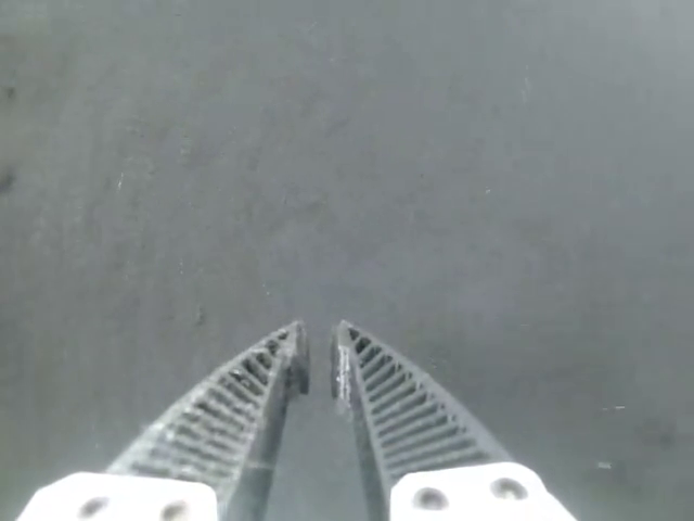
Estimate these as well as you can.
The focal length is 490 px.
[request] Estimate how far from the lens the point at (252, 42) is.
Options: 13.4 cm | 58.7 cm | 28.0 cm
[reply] 28.0 cm
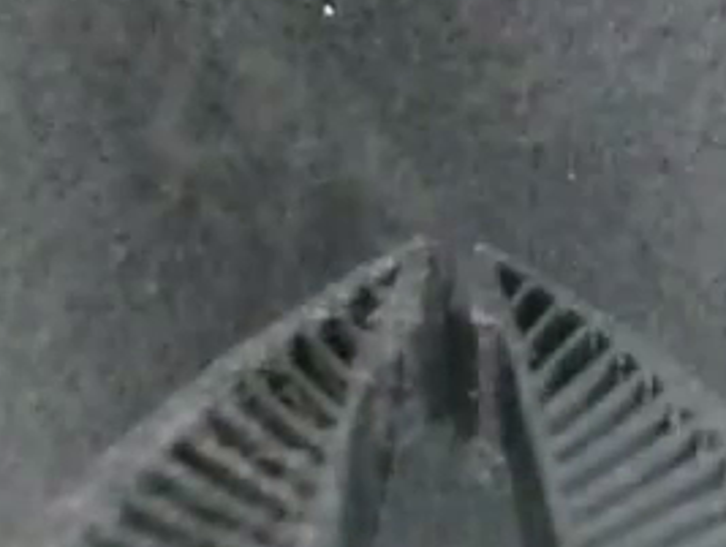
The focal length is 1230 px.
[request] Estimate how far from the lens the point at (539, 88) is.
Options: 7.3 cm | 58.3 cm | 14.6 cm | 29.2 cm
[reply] 14.6 cm
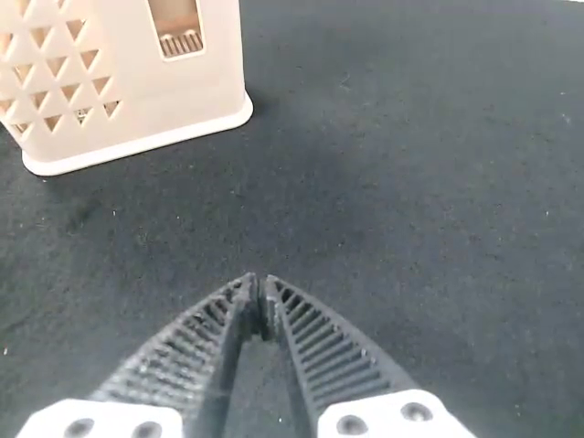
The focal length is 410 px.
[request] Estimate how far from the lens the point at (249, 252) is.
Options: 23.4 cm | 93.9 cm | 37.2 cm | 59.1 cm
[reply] 23.4 cm
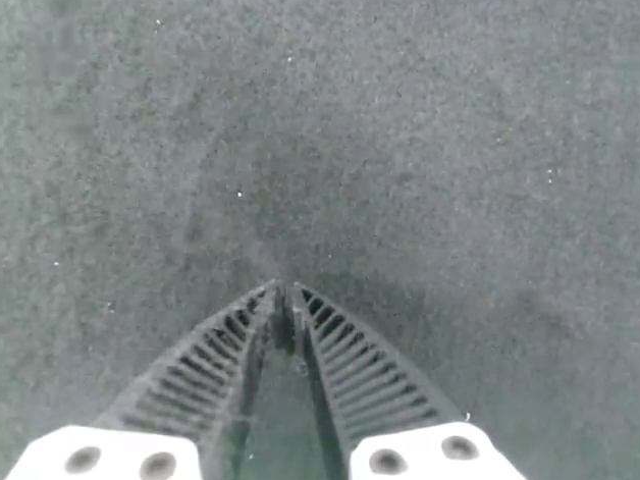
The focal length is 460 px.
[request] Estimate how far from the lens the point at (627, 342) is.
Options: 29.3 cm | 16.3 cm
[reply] 16.3 cm
